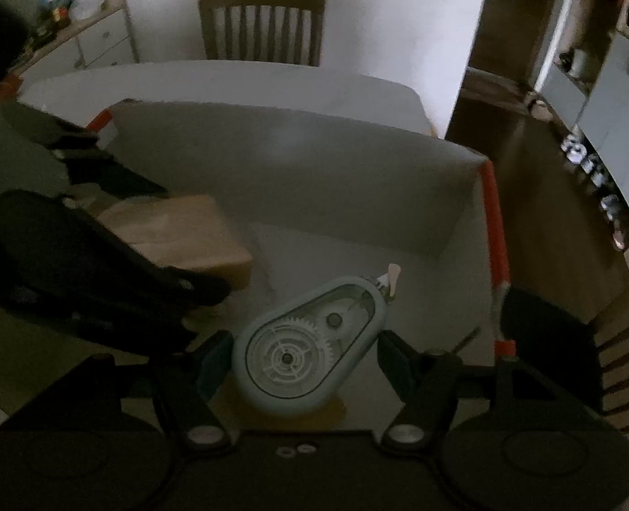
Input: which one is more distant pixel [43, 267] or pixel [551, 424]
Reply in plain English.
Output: pixel [43, 267]
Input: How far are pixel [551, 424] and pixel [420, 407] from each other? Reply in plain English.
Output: 3.0 centimeters or so.
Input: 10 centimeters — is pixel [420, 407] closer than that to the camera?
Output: yes
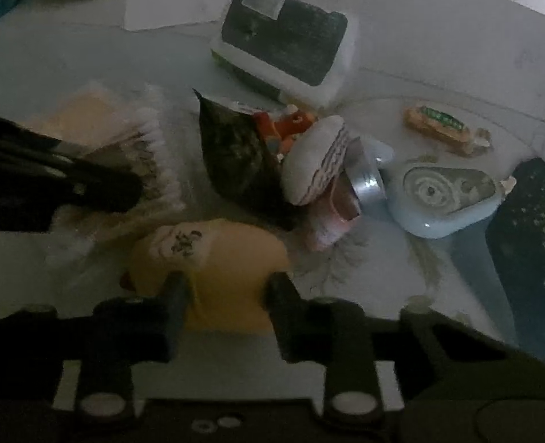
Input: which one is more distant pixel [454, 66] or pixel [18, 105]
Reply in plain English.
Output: pixel [454, 66]
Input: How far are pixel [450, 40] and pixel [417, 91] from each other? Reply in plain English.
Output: 11.5 centimeters or so.
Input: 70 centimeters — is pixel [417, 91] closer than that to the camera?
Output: yes
